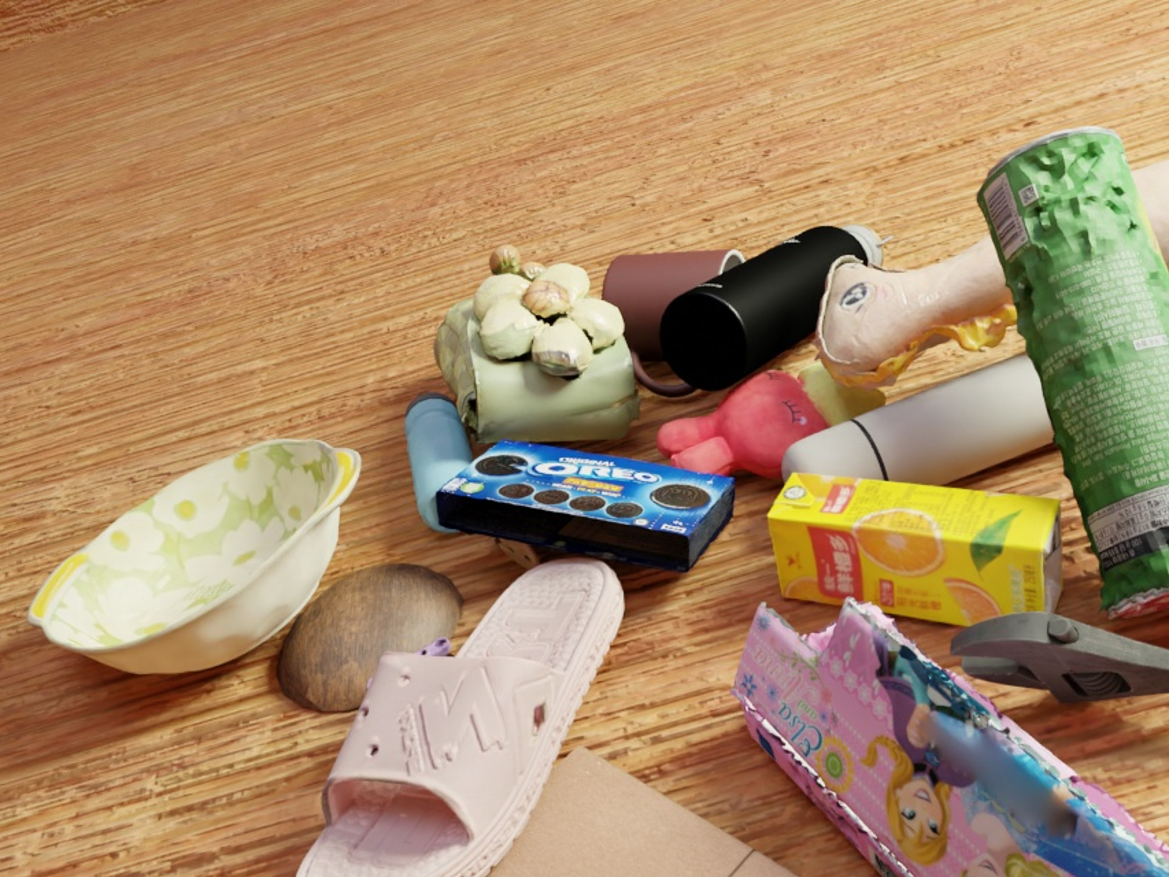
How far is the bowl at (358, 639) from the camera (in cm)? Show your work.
Endpoints: (283, 692), (441, 573)
Actual size ≈ 11.2 cm
Size in the image = √((441 − 283)² + (692 − 573)²) = 198 px
Focal length ≈ 1260 px
Distance = focal length × actual size / size in the image = 1260 × 11.2 / 198 = 71.3 cm
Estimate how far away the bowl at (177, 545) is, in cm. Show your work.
Endpoints: (67, 650), (359, 455)
Actual size ≈ 20.7 cm
Size in the image = √((359 − 67)² + (650 − 455)²) = 351 px
Distance = focal length × actual size / size in the image = 1260 × 20.7 / 351 = 74.3 cm
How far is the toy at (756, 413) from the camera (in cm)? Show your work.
Endpoints: (656, 441), (884, 398)
Actual size ≈ 13.7 cm
Size in the image = √((884 − 656)² + (441 − 398)²) = 232 px
Distance = focal length × actual size / size in the image = 1260 × 13.7 / 232 = 74.4 cm
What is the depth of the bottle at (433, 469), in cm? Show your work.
Endpoints: (429, 393), (452, 532)
Actual size ≈ 9.1 cm
Size in the image = √((452 − 429)² + (532 − 393)²) = 141 px
Distance = focal length × actual size / size in the image = 1260 × 9.1 / 141 = 81.3 cm
